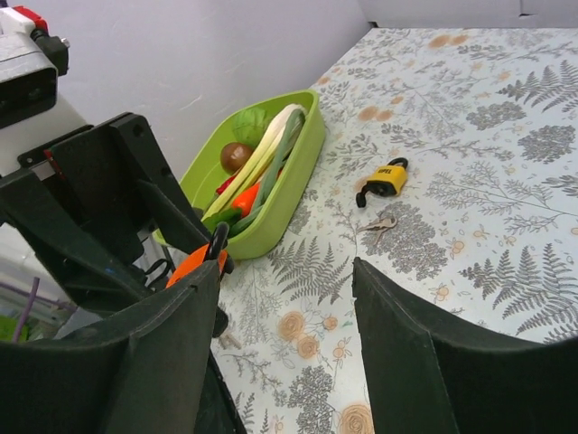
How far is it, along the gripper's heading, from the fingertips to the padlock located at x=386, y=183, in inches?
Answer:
Around 10.7in.
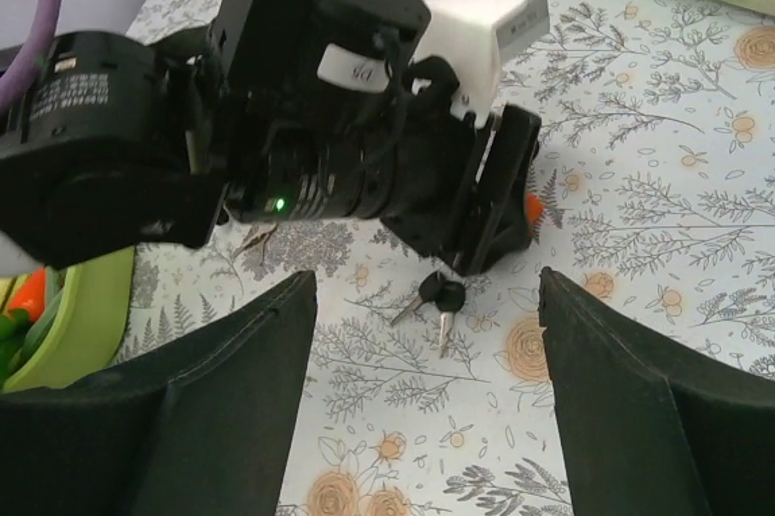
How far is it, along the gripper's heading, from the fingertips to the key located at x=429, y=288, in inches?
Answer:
Around 4.7in.
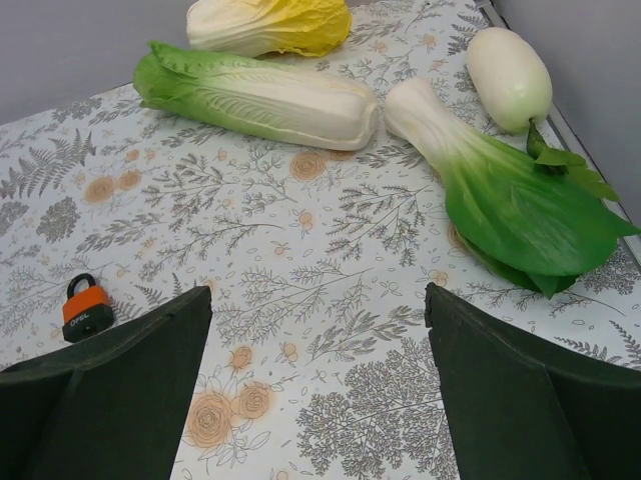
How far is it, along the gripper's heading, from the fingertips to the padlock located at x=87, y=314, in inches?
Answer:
Around 4.2in.
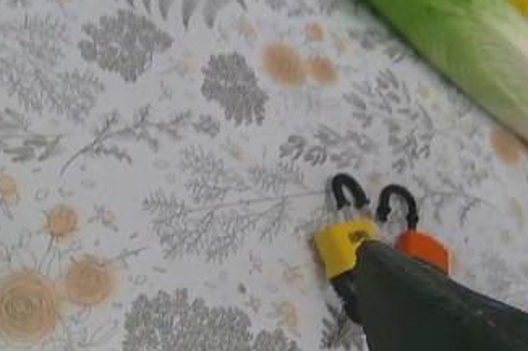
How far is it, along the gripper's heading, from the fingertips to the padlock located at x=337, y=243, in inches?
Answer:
Around 6.5in.
